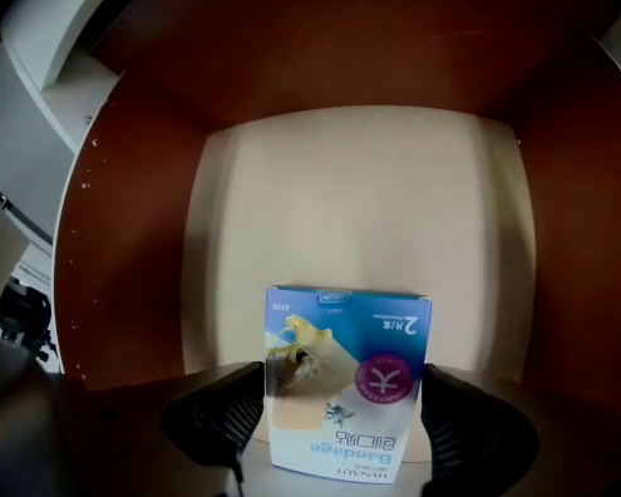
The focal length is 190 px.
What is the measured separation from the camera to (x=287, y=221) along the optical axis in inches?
5.53

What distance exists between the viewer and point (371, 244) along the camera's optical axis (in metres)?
0.123

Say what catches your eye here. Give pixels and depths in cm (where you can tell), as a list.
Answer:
- small bandage box [351, 358]: 7.7 cm
- open desk drawer [119, 237]

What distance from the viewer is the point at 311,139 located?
147mm

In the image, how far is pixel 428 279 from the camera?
110 millimetres

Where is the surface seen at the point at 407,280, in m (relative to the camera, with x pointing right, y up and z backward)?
(0.064, -0.020, -0.114)

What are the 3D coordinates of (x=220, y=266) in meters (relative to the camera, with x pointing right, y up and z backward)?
(-0.074, -0.014, -0.151)

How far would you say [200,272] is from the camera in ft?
0.502

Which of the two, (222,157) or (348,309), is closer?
(348,309)

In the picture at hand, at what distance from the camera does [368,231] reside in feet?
0.410

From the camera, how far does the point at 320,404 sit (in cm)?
7.8

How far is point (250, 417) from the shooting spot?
67 mm

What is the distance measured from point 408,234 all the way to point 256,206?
11.4cm

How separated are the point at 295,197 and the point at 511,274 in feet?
0.569

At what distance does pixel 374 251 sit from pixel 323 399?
94 millimetres

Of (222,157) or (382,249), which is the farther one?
(222,157)

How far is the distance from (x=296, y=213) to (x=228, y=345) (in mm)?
119
